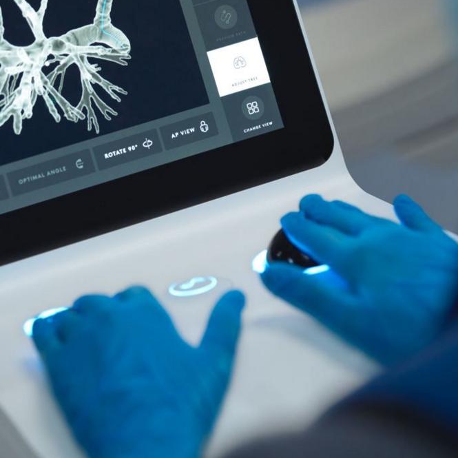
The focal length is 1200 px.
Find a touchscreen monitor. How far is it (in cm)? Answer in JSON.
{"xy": [74, 65], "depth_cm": 86.3}
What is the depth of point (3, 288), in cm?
87.3
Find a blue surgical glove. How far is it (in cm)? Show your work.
Pixel: (370, 275)
Opposite edges: (282, 227), (448, 301)
Size in pixels = √((448 − 282)² + (301 − 227)²) = 182 px
Physical size ≈ 12.2 cm
Distance = focal length × physical size ÷ size in pixels = 1200 × 12.2 ÷ 182 = 80.4 cm
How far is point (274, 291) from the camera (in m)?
0.833
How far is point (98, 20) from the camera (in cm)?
86.5
